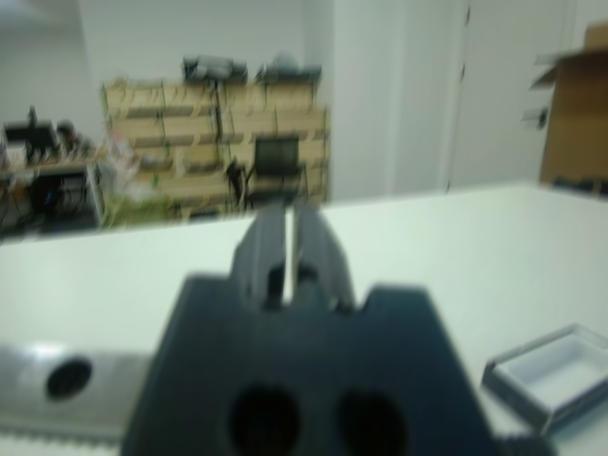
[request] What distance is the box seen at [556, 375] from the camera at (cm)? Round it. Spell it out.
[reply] Twenty centimetres
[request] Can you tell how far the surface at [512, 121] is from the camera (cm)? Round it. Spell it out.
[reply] Two hundred thirty-seven centimetres
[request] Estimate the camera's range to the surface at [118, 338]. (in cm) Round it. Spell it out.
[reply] Twenty-eight centimetres
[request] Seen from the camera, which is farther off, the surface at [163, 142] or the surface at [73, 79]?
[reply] The surface at [73, 79]
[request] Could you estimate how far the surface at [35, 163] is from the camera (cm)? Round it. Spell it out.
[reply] Two hundred eighty-five centimetres
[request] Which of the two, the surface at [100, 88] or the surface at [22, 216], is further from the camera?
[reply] The surface at [22, 216]
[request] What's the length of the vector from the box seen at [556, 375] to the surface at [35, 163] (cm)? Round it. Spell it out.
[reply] Three hundred ninety-three centimetres
